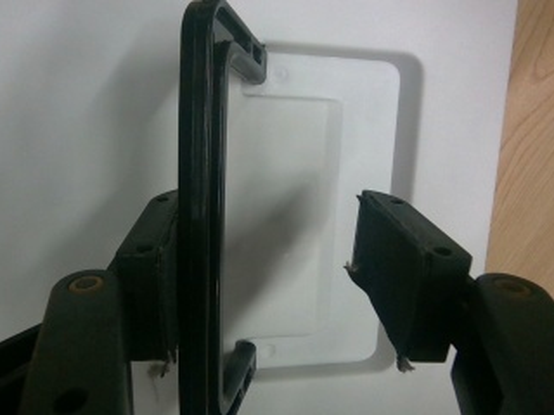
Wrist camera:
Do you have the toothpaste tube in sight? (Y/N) N
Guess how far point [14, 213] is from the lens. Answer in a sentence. Its depth is about 11.3 cm.
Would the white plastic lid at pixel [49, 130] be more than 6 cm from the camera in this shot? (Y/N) Y
